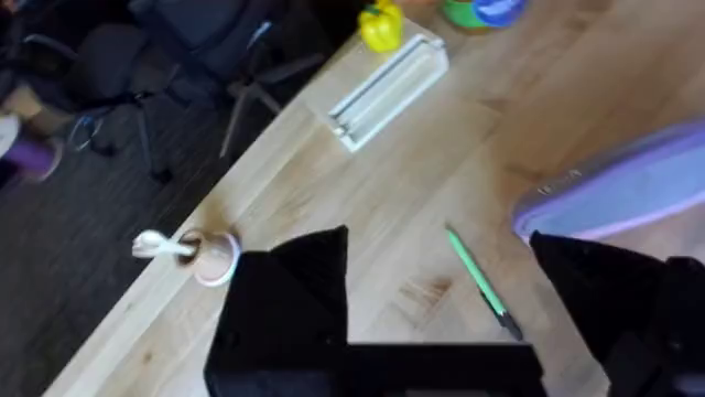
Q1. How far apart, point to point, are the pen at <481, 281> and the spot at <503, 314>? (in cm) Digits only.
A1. 4

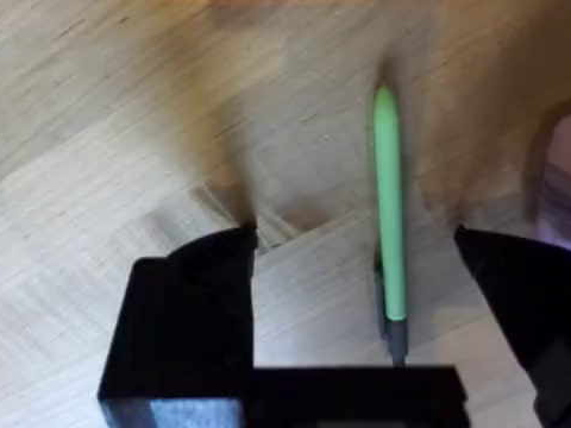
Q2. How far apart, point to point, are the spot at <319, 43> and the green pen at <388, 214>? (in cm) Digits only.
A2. 8

